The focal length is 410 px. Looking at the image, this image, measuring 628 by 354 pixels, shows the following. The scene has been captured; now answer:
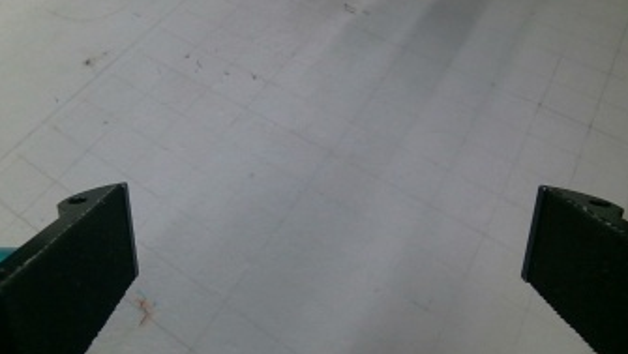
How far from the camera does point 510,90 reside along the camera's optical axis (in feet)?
0.682

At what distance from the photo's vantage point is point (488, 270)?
0.528ft

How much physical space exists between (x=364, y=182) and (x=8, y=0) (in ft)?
0.778

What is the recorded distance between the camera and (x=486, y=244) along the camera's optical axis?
0.166m

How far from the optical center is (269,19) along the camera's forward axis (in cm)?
22.9

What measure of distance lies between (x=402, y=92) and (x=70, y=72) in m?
0.171

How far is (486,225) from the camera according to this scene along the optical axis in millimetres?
170

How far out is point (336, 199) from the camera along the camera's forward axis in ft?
0.569

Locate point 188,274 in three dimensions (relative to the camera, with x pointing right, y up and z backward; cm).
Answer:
(-4.9, -3.8, -15.4)

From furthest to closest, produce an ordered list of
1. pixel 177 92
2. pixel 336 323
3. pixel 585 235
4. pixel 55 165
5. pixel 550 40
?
pixel 550 40, pixel 177 92, pixel 55 165, pixel 336 323, pixel 585 235

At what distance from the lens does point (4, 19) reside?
0.731 feet

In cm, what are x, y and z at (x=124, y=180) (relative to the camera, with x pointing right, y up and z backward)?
(-8.3, -0.2, -17.4)

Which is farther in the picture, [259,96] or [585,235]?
[259,96]

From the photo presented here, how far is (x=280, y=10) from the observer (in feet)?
0.765

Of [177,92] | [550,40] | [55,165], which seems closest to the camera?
[55,165]

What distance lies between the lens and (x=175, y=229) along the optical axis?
0.163 m

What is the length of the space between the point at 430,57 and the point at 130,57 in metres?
0.159

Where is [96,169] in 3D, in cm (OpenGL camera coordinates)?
(-9.7, 0.3, -17.6)

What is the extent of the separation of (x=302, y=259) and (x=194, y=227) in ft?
0.152

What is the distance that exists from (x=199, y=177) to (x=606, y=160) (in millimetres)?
181

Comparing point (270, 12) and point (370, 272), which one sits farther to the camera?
point (270, 12)

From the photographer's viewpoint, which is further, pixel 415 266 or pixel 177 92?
pixel 177 92

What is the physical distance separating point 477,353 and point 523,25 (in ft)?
0.593
